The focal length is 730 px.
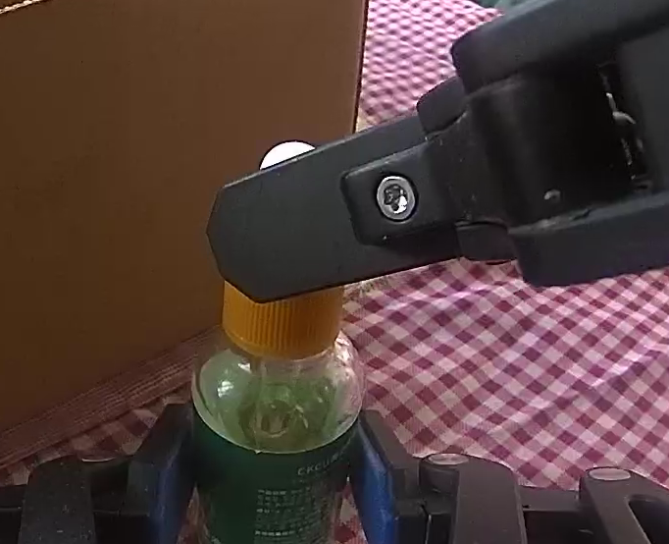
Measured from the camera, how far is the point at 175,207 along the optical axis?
0.169 meters

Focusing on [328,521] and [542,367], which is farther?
[542,367]

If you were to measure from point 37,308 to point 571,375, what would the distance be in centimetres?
14.5

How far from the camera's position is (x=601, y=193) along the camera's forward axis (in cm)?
6.8

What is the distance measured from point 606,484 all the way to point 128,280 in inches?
4.73

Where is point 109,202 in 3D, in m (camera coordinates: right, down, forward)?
(-0.049, -0.015, 0.155)

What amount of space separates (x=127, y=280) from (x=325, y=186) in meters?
0.103

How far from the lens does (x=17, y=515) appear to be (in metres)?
0.089

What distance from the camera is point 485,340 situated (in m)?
0.212

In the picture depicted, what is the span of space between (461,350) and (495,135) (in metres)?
0.146

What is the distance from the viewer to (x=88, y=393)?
0.184 meters

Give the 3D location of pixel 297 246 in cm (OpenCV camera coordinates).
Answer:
(-0.4, -0.3, 8.7)

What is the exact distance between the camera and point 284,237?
87 millimetres

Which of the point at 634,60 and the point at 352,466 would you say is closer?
the point at 634,60

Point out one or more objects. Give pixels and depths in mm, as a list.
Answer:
- checked cloth (616, 379): 203 mm
- green bottle (276, 469): 114 mm

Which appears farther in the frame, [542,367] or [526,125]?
[542,367]

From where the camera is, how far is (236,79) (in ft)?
0.522

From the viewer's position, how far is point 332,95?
0.605ft
